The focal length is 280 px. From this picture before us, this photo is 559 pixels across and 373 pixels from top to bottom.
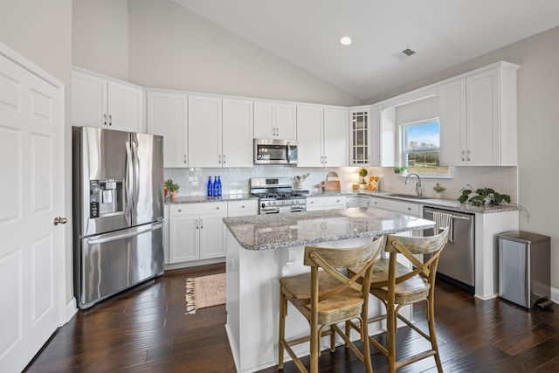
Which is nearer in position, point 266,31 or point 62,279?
point 62,279

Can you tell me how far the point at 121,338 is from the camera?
226 centimetres

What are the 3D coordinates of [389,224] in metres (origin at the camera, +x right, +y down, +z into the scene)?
(0.85, 0.29, 2.14)

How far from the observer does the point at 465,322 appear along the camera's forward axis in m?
2.45

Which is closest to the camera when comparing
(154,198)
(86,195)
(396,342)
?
(396,342)

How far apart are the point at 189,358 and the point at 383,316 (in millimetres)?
1483

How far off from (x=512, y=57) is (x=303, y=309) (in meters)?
3.69

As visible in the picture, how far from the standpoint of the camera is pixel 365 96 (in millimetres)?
5508

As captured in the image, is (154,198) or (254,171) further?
(254,171)

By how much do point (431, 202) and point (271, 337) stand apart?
2703 mm

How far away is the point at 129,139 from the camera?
310 centimetres

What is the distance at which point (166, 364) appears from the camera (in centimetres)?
195

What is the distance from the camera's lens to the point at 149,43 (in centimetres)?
422

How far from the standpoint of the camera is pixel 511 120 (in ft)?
10.2

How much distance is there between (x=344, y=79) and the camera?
5.10m

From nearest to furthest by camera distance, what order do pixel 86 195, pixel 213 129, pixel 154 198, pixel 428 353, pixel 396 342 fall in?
pixel 428 353
pixel 396 342
pixel 86 195
pixel 154 198
pixel 213 129

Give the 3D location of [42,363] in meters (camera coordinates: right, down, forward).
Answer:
(-1.69, 1.26, 1.97)

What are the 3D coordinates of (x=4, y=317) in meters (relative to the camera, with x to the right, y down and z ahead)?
(-1.73, 0.82, 1.74)

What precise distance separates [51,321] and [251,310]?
1.76m

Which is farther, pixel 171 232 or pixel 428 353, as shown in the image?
pixel 171 232

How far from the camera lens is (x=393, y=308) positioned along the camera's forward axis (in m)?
1.68

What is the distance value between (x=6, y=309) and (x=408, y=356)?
2716mm

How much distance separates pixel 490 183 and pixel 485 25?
5.92ft
